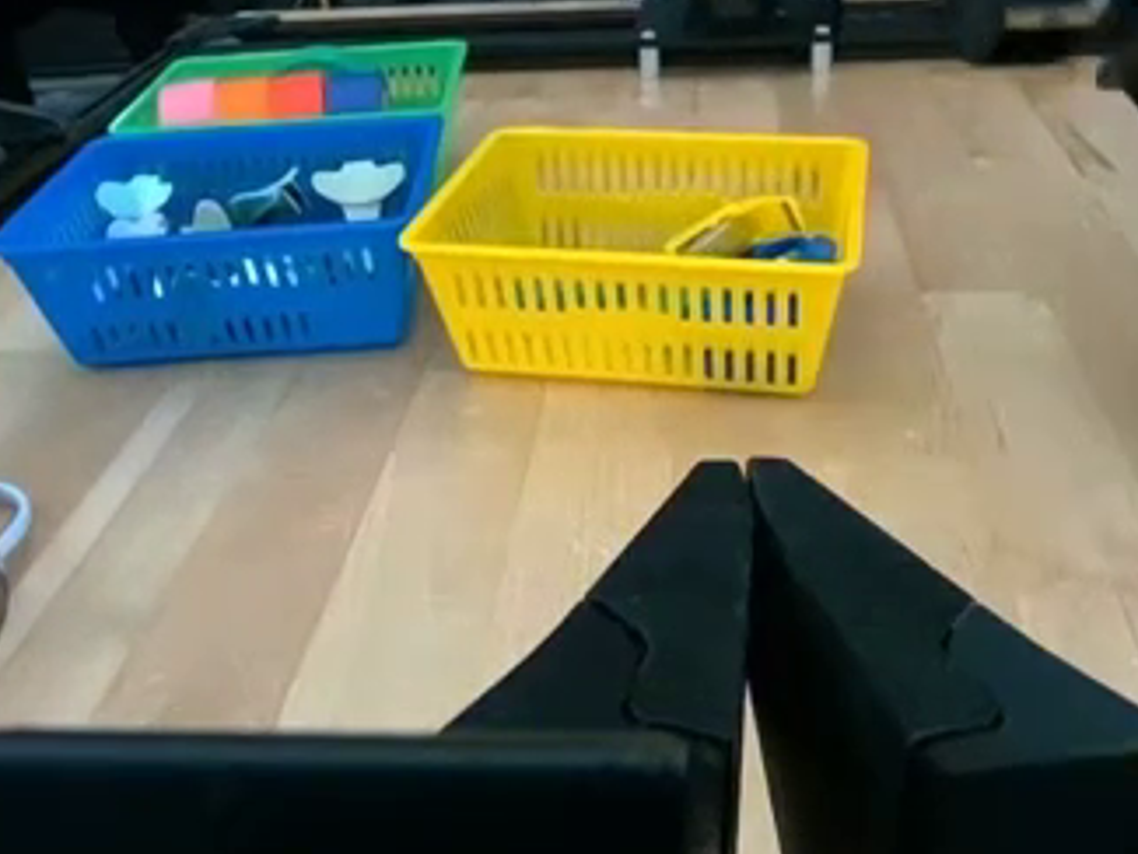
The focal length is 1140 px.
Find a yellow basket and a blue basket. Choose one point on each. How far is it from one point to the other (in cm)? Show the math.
Yellow basket: at (569, 302), depth ≈ 37.5 cm
Blue basket: at (264, 288), depth ≈ 40.7 cm
Offset across the image ≈ 11.1 cm
Depth offset = 40.7 − 37.5 = 3.2 cm
Total distance = √(offset across the image² + depth offset²) = √(11.1² + 3.2²) = 11.6 cm
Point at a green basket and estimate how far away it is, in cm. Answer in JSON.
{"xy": [421, 68], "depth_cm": 58.5}
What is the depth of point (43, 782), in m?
0.035
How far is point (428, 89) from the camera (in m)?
0.576
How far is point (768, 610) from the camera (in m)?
0.085
